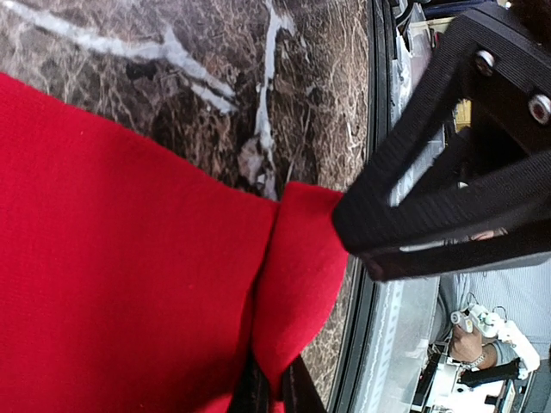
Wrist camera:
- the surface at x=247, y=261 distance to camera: 8.4 cm.
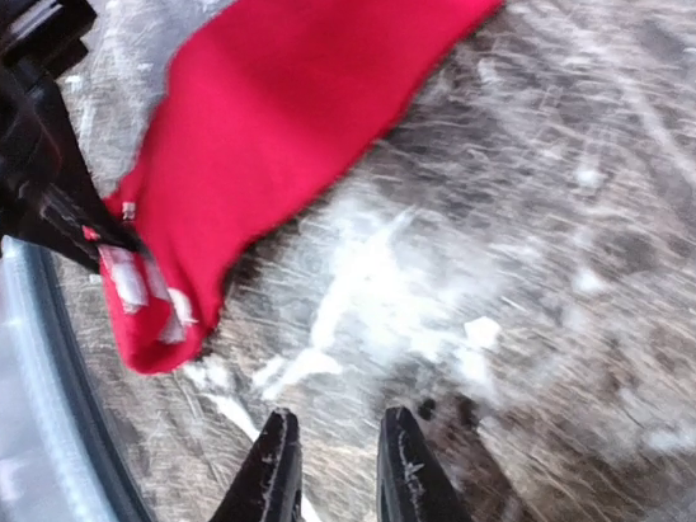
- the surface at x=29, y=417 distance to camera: 26.6 cm.
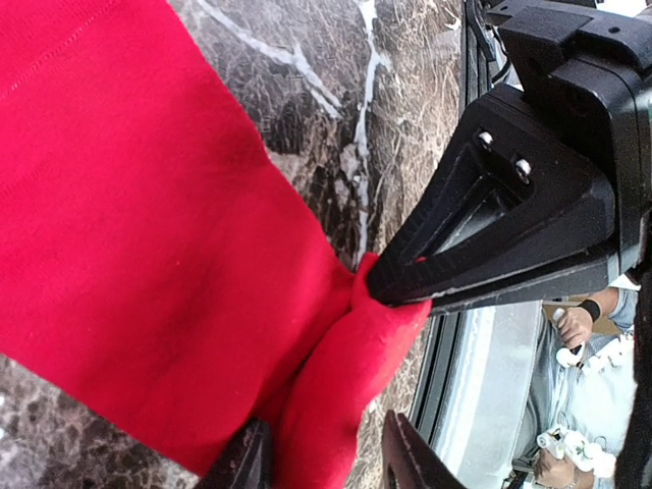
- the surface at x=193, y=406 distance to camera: 7.4 cm.
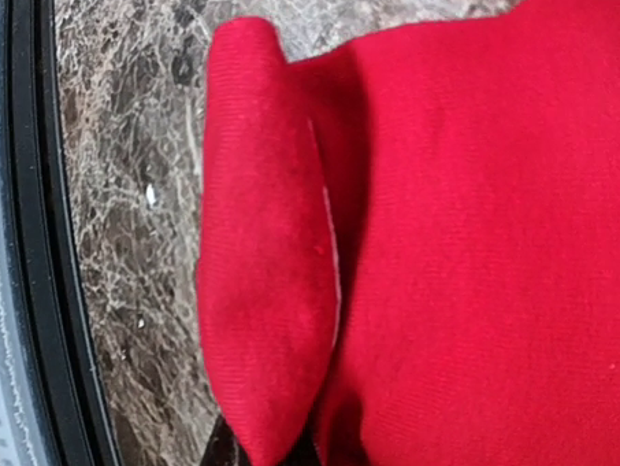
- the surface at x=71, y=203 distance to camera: 13.6 cm.
